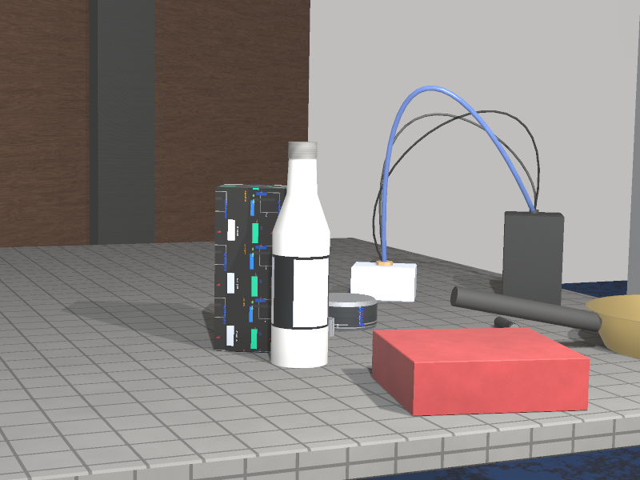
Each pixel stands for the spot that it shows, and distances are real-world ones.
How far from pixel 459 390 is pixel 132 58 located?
280.4 centimetres

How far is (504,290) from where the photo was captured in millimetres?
1639

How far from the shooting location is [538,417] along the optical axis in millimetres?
1040

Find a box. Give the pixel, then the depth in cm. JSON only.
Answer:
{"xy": [479, 371], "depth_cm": 104.1}

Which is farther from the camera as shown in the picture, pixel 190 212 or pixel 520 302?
pixel 190 212

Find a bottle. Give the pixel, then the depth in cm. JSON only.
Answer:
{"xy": [300, 268], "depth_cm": 121.0}

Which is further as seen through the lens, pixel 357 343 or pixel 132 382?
pixel 357 343

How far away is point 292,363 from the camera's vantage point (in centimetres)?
122.1

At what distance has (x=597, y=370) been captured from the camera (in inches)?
48.74

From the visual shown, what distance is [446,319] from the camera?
1.525 meters

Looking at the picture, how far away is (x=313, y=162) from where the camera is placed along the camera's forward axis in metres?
1.219

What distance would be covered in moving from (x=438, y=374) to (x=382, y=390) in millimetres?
107

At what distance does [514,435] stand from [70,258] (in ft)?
4.071

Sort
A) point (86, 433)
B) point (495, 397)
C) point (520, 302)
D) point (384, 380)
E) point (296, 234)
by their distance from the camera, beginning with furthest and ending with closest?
point (520, 302)
point (296, 234)
point (384, 380)
point (495, 397)
point (86, 433)

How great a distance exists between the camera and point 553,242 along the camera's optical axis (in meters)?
1.623

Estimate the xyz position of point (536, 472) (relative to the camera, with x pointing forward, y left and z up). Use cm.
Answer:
(319.7, -58.2, -62.6)

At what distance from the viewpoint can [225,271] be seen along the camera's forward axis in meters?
1.288

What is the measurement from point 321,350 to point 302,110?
16.714 ft

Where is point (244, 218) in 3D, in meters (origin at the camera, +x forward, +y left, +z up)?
(1.281, 0.082, 0.023)
